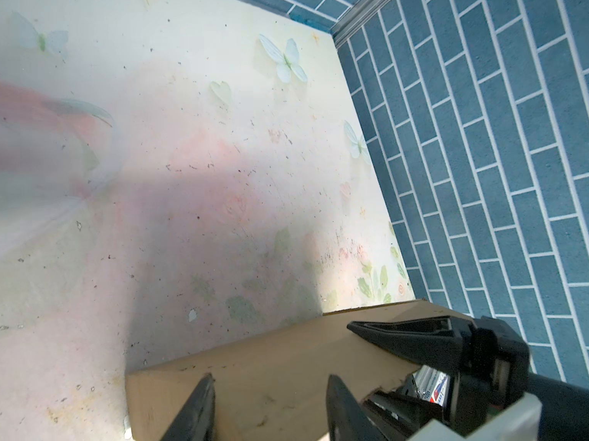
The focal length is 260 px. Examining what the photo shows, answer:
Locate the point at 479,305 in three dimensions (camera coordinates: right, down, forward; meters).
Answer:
(0.437, 0.193, 0.659)

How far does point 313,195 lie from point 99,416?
0.394 meters

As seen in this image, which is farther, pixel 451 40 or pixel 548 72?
pixel 451 40

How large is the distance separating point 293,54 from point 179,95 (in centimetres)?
29.4

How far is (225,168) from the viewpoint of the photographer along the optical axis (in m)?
0.348

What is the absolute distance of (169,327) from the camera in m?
0.251

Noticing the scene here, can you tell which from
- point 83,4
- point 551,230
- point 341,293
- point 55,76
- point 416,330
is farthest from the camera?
point 551,230

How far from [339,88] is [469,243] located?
455 millimetres

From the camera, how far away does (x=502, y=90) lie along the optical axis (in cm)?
56.1

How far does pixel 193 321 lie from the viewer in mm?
270

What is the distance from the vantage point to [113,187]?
245 mm

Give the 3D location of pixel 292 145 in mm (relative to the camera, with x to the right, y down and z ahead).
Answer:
(-8, -121, 465)

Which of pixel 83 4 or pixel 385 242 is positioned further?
pixel 385 242

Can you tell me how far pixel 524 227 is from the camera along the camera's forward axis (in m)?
0.581

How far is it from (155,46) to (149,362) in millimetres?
343

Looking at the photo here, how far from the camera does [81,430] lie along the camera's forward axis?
18.4cm

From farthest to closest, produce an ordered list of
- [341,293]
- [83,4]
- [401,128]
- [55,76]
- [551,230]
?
[401,128]
[551,230]
[341,293]
[83,4]
[55,76]

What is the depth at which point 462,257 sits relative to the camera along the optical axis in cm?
66.1

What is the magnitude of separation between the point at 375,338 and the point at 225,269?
0.192 m

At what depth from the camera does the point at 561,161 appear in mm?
532

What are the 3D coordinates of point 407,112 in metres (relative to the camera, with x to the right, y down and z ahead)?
(0.265, -0.239, 0.671)

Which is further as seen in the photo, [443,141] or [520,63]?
[443,141]

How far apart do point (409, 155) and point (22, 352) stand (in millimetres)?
751
